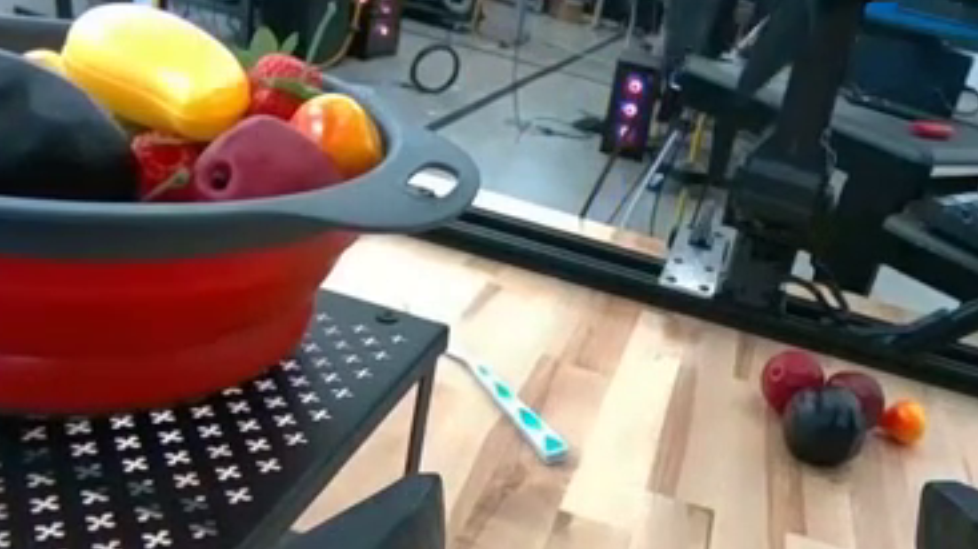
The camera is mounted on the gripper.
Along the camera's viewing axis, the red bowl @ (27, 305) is 196mm out.
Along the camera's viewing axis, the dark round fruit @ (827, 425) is 474mm out.
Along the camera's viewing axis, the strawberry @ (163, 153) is 248mm out.
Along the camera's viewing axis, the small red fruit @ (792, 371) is 521mm out.
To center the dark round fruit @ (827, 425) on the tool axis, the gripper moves 109mm right and 139mm down.
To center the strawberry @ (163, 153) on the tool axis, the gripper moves 139mm left and 28mm up.
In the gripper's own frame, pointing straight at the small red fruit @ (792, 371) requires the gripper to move down.
